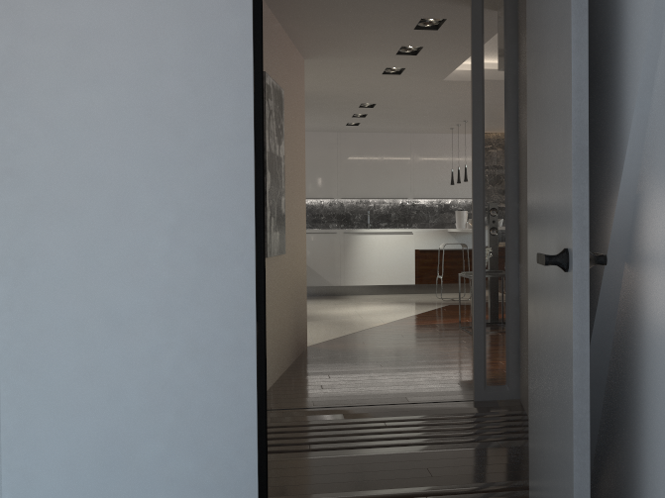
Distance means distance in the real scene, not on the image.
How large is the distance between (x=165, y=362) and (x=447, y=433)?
1978 millimetres

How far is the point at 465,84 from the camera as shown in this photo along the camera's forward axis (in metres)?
8.85

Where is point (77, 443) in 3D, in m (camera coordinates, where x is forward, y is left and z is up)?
(2.84, 0.78, -0.60)

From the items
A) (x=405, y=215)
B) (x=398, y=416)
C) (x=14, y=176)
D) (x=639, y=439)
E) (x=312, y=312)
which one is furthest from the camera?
(x=405, y=215)

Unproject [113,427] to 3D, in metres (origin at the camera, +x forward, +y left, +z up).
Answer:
(2.84, 0.68, -0.56)

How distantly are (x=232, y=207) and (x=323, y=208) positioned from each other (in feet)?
36.1

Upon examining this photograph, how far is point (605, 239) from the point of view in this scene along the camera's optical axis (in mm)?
2244

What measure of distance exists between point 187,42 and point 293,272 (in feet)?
13.7

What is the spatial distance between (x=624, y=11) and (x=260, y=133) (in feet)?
4.17

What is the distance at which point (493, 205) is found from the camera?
5.14m

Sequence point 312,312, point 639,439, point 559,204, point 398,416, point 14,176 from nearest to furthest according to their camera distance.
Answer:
point 639,439 → point 559,204 → point 14,176 → point 398,416 → point 312,312

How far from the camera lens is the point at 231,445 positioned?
9.41 feet

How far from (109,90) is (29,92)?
0.23 metres

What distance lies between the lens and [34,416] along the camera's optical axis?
9.27 feet

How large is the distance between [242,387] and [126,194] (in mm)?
710

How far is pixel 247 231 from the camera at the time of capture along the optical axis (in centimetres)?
285

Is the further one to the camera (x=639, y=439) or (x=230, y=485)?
(x=230, y=485)

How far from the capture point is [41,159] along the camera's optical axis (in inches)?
110

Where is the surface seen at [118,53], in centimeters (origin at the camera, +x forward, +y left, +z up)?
(281, 66, 61)

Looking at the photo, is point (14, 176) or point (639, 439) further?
point (14, 176)

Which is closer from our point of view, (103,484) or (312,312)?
(103,484)

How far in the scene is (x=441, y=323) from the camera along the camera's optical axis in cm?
931

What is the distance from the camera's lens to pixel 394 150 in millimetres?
13567
